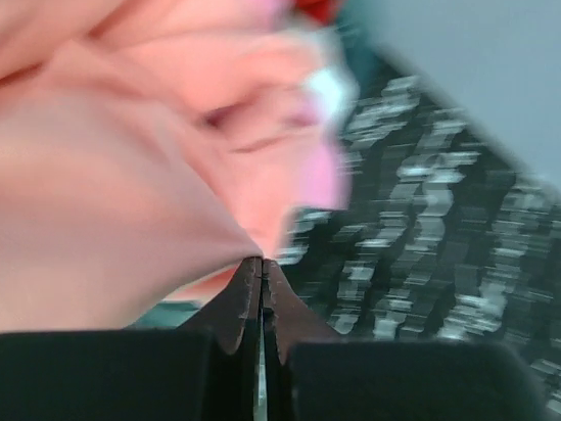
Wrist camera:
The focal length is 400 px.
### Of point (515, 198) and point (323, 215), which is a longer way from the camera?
point (515, 198)

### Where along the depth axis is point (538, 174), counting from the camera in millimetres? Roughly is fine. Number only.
513

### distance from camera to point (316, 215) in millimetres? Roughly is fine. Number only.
422

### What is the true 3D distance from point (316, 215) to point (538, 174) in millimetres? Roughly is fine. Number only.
308

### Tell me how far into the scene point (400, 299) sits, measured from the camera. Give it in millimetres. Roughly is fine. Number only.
457

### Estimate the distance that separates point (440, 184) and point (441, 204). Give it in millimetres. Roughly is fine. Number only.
24

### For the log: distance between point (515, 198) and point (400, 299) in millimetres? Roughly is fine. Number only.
201

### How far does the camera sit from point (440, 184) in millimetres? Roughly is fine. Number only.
469

